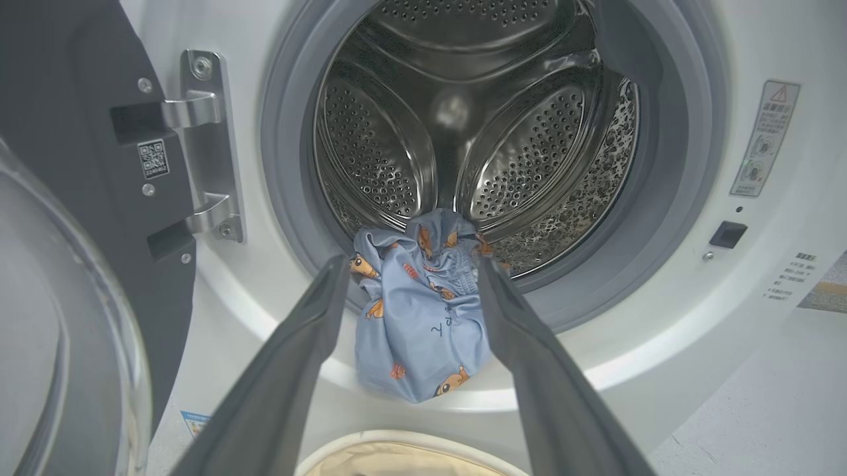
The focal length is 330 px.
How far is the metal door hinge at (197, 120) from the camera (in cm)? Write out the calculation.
Actual span ≈ 12.1 cm
Opposite edges: (189, 50), (210, 232)
Span in the image = √((210 - 189)² + (232 - 50)²) = 183 px
Depth = focal length · actual span / span in the image = 330 · 12.1 / 183 = 21.8 cm
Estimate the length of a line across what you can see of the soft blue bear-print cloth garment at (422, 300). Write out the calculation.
Actual span ≈ 19.1 cm
Opposite edges: (418, 216), (427, 399)
Span in the image = √((427 - 418)² + (399 - 216)²) = 183 px
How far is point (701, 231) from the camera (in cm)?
25.9
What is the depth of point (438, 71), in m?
0.533
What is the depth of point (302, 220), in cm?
26.9
